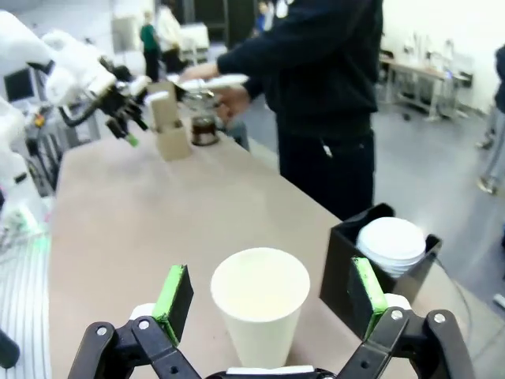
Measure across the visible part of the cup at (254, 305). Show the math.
True size ≈ 8.0 cm
Opposite edges: (211, 291), (297, 319)
Size in the image = √((297 - 211)² + (319 - 291)²) = 90 px
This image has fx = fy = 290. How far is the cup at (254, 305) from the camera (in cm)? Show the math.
Depth = focal length × true size / size in the image = 290 × 8.0 / 90 = 25.8 cm
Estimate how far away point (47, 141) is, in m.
2.139
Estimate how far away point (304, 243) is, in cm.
52.7
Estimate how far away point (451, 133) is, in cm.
338.6
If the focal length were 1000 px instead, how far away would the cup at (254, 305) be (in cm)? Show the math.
Depth = focal length × true size / size in the image = 1000 × 8.0 / 90 = 88.9 cm
